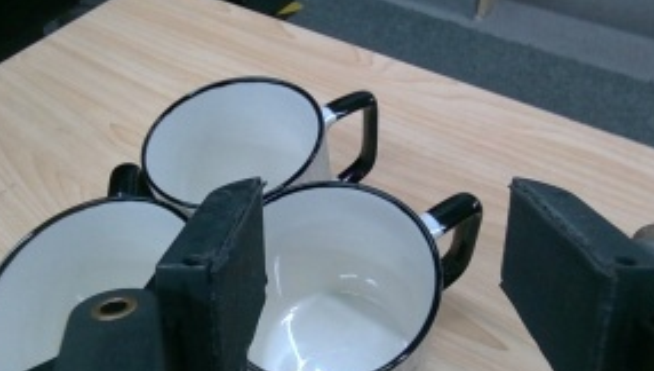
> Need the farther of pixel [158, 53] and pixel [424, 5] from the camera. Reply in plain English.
The farther one is pixel [424, 5].
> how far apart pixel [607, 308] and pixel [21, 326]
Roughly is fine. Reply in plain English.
About 0.21 m apart.
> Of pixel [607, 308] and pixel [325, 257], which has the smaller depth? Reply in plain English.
Pixel [607, 308] is closer to the camera.
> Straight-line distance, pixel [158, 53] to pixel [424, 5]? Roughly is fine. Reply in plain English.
Just about 1.25 m.
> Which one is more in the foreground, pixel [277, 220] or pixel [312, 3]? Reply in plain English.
Pixel [277, 220] sits closer.
